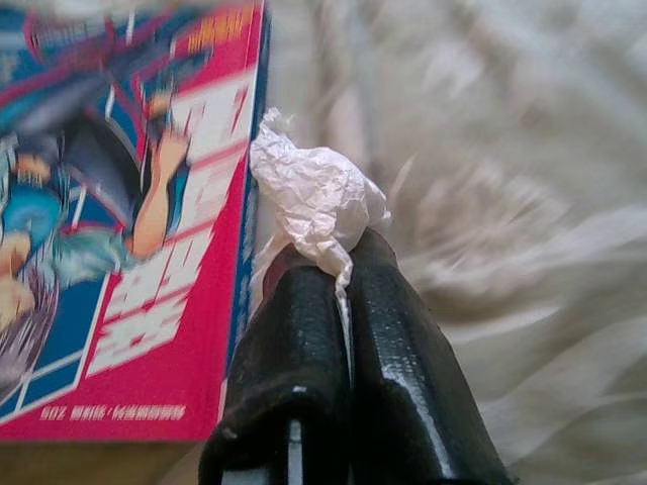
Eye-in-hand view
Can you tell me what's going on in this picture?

Black gripper fingers hold a crumpled piece of thin white paper or tissue beside a colourful illustrated book on pale, wrinkled fabric.

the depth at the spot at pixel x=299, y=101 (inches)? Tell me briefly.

Looks like 7.0 in.

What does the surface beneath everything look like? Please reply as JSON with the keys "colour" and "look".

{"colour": "pale, off-white", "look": "soft, wrinkled fabric"}

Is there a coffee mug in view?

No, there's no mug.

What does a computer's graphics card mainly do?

It renders the images and video that are shown on the screen.

